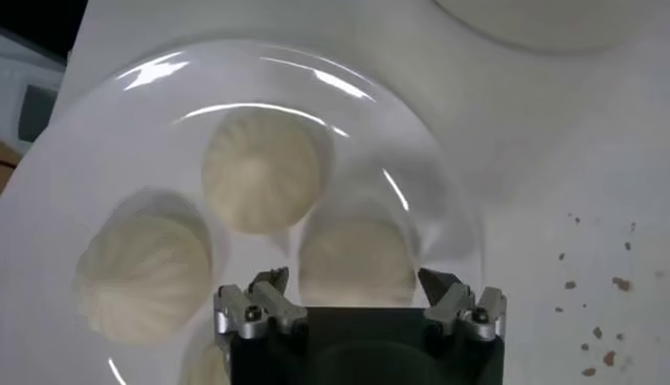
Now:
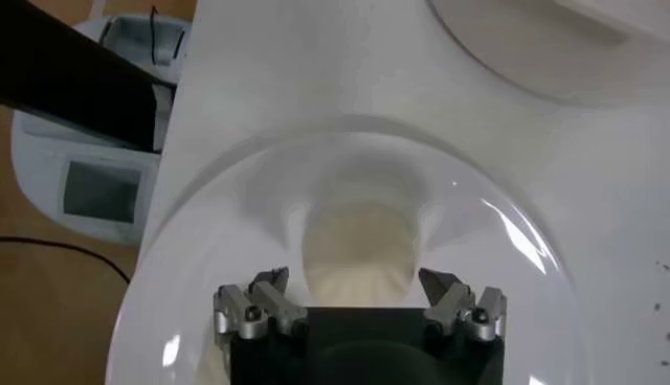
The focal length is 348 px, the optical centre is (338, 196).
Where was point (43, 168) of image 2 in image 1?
out of view
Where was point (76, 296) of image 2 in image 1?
hidden
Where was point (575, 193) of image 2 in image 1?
[501, 138]
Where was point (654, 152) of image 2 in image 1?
[587, 107]
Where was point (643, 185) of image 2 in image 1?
[570, 139]
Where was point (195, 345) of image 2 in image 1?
[85, 247]
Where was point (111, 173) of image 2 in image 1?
hidden
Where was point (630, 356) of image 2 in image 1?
[527, 303]
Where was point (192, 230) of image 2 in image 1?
[88, 127]
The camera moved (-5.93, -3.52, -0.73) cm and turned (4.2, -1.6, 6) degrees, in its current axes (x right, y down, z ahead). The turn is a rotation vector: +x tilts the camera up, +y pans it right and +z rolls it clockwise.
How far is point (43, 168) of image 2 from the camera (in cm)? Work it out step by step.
In image 1: out of view, so can't triangulate
Depth ≈ 79.7 cm
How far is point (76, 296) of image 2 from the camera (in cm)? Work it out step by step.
In image 1: hidden, so can't triangulate
Depth ≈ 98.2 cm
